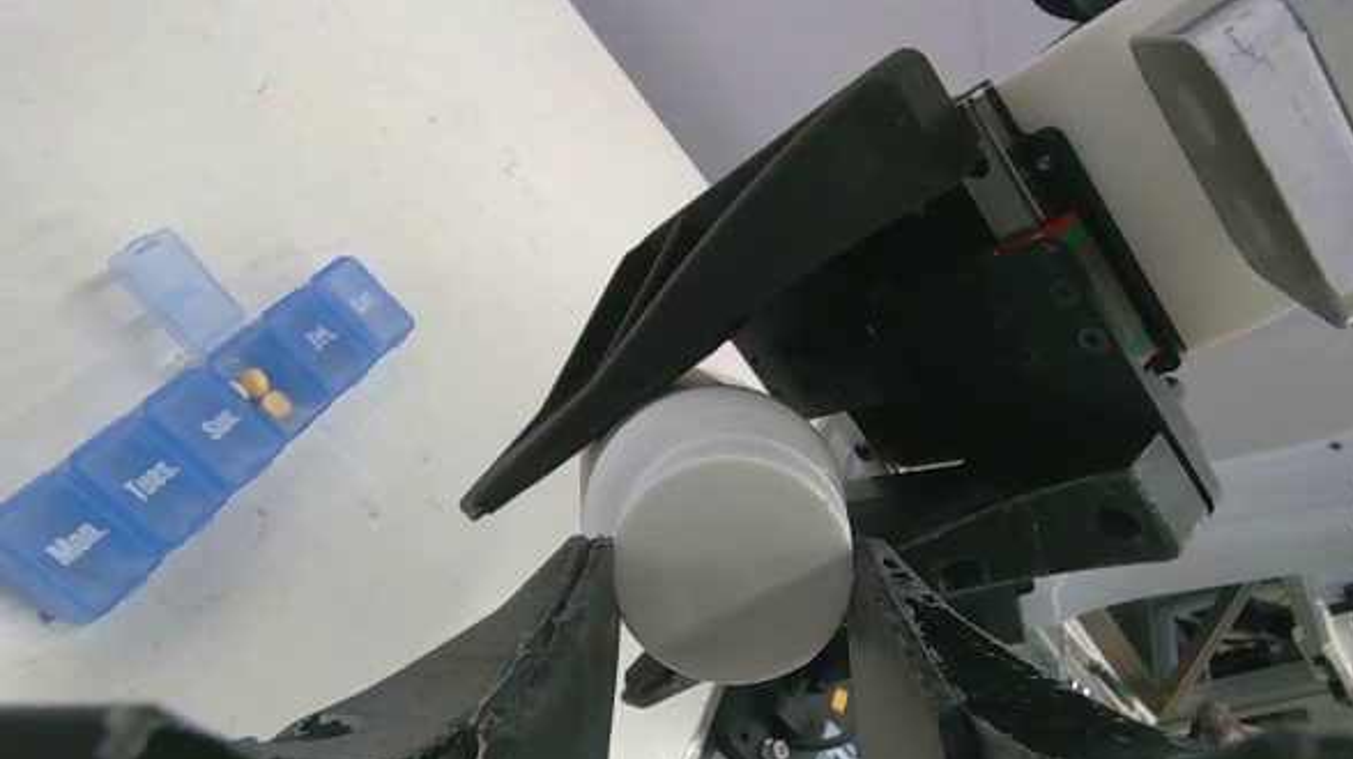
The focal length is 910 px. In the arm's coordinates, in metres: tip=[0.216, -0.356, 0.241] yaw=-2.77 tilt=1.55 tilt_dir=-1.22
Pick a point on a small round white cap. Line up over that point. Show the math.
Small round white cap: pixel (714, 491)
Spot straight below the gripper: (737, 557)
Error right in the image ≈ -0.014 m
Error up in the image ≈ 0.001 m
Image right, in the arm's axes = (cos(yaw), sin(yaw)) = (cos(-2.77), sin(-2.77)) = (-0.932, -0.363)
Image up, in the arm's axes = (-sin(yaw), cos(yaw)) = (0.363, -0.932)
Move = error right × image right + error up × image up = -0.014 × (-0.932, -0.363) + 0.001 × (0.363, -0.932) = (0.013, 0.004) m
New position = tip + move = (0.216, -0.356) + (0.013, 0.004) = (0.229, -0.352) m
Length of the move = √(0.013² + 0.004²) = 0.014 m
Lined up before moving (within 0.02 m)? 0.014 < 0.02, so yes
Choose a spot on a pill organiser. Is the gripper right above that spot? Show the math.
Pill organiser: pixel (95, 525)
Spot straight below the gripper: (737, 557)
Error right in the image ≈ -0.063 m
Error up in the image ≈ 0.060 m
Image right, in the arm's axes = (cos(yaw), sin(yaw)) = (cos(-2.77), sin(-2.77)) = (-0.932, -0.363)
Image up, in the arm's axes = (-sin(yaw), cos(yaw)) = (0.363, -0.932)
Move = error right × image right + error up × image up = -0.063 × (-0.932, -0.363) + 0.060 × (0.363, -0.932) = (0.080, -0.033) m
New position = tip + move = (0.216, -0.356) + (0.080, -0.033) = (0.296, -0.389) m
Length of the move = √(0.080² + (-0.033)²) = 0.087 m
Lined up (within 0.02 m)? 0.087 ≥ 0.02, so no
